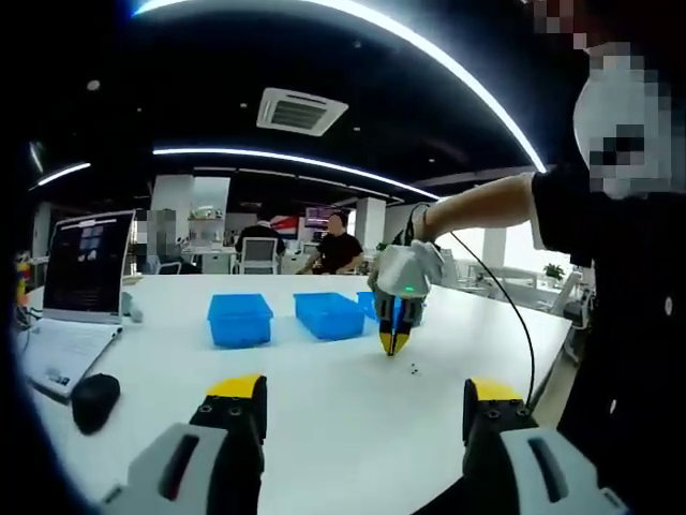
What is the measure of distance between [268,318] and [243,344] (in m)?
0.067

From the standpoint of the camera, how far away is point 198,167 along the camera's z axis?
11.830 ft

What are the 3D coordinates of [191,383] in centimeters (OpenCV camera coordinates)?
(-21.5, 13.6, 20.7)

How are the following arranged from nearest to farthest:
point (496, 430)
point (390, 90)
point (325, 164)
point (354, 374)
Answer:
point (496, 430), point (354, 374), point (390, 90), point (325, 164)

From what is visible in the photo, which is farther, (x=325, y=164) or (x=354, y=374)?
(x=325, y=164)

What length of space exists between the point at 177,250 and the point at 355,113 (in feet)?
8.881

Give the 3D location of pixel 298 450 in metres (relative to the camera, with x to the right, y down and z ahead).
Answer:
(-0.055, 0.156, 0.156)

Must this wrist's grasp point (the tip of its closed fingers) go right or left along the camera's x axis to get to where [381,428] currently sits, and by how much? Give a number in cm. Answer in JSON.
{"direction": "right", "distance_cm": 2.5}

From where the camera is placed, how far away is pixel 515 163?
2772mm

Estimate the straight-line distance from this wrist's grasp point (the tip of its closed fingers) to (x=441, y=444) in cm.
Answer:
15.1

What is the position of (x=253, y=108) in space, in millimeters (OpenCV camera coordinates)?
(-1286, -2047, 1956)

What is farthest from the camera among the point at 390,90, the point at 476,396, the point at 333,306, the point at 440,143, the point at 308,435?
the point at 440,143

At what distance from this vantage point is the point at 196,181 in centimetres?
307.0

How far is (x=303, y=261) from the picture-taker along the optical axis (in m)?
3.294

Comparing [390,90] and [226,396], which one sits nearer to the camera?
[226,396]

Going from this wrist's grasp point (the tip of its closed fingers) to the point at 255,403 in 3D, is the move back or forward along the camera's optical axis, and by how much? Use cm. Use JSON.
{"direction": "back", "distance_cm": 4.4}

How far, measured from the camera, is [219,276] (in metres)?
0.951

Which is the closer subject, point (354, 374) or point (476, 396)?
point (476, 396)

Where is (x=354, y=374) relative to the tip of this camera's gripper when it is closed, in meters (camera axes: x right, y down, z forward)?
(-0.005, 0.091, 0.183)

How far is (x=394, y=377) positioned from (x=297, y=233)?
4962 millimetres

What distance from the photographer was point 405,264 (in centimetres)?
27.9

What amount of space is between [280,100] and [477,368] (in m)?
2.630

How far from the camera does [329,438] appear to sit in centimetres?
17.8

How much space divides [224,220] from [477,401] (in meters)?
4.255

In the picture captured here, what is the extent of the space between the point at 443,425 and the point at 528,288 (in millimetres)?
2178

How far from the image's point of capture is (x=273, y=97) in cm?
163.3

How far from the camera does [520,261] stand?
382.1 cm
